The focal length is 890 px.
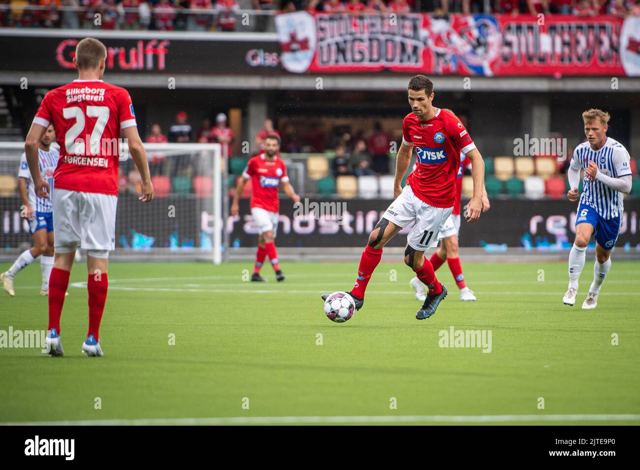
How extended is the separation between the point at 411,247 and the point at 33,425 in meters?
4.55

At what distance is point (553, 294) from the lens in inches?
455

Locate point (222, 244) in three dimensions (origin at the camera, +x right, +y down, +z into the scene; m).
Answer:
(-2.19, 0.21, 19.94)

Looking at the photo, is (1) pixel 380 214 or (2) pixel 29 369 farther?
(1) pixel 380 214

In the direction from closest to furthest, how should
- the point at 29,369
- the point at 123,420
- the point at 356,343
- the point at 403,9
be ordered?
the point at 123,420 < the point at 29,369 < the point at 356,343 < the point at 403,9

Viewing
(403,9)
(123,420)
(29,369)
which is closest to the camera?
(123,420)

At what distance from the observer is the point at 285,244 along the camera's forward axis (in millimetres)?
20406

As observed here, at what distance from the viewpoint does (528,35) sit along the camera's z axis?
962 inches

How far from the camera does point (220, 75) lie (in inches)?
977

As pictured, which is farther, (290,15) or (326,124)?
(326,124)

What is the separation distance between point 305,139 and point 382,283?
15280mm

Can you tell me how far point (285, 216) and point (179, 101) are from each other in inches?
370

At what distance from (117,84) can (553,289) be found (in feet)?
48.8

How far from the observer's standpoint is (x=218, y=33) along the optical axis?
2381cm

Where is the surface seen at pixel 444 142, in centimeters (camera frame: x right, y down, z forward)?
(110, -82, 786)

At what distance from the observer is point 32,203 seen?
10781 millimetres

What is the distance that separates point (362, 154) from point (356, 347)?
1618 centimetres

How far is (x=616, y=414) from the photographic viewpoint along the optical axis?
4449 mm

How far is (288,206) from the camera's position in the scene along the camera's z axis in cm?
2034

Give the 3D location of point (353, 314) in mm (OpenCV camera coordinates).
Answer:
(308, 734, 8203)

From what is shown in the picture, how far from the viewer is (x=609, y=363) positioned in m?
6.00

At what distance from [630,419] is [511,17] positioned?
69.7 feet

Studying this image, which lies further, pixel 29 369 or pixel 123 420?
pixel 29 369
